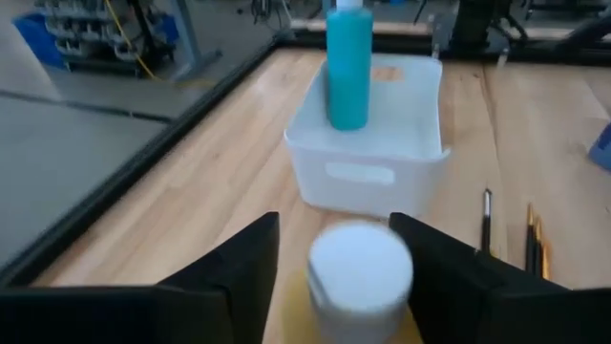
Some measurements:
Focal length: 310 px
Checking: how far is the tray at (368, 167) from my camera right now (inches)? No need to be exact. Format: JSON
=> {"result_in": 10}
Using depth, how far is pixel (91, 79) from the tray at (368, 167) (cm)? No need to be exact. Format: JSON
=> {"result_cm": 323}
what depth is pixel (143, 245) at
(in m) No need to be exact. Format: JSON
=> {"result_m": 0.29}
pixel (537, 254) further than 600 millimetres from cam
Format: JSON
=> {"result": false}
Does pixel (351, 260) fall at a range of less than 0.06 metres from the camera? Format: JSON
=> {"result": false}
